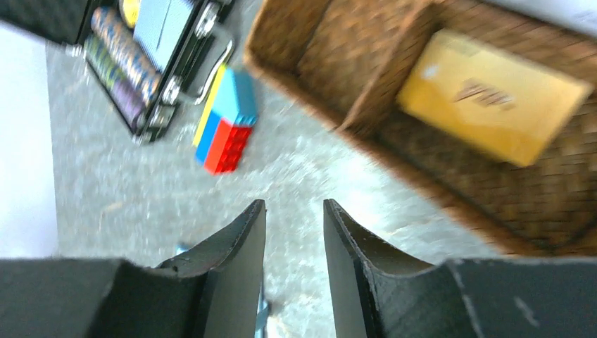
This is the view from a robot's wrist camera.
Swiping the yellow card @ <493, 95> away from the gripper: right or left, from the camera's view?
Right.
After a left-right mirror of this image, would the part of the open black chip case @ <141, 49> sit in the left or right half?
Right.
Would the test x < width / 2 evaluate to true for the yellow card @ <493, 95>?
No.
